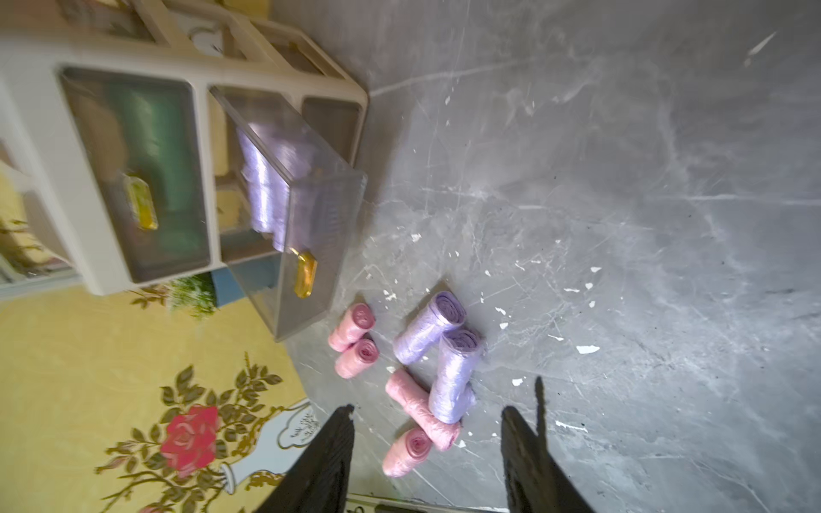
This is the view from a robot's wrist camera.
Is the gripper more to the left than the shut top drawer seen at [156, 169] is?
no

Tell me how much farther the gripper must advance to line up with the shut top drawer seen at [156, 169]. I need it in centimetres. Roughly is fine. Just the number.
17

